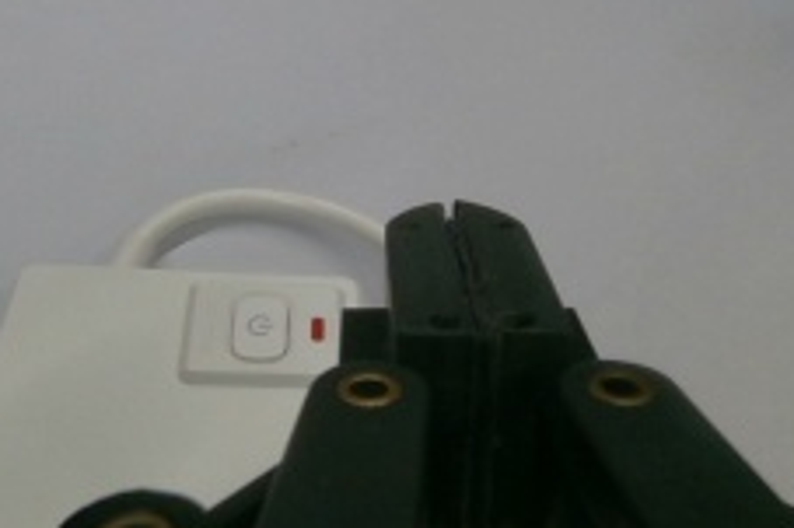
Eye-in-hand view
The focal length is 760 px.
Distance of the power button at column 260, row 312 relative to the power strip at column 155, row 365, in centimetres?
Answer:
They're about 3 centimetres apart.
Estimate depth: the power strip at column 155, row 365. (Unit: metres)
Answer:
Looks like 0.17 metres.
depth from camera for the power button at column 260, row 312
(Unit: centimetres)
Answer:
Approximately 18 centimetres.
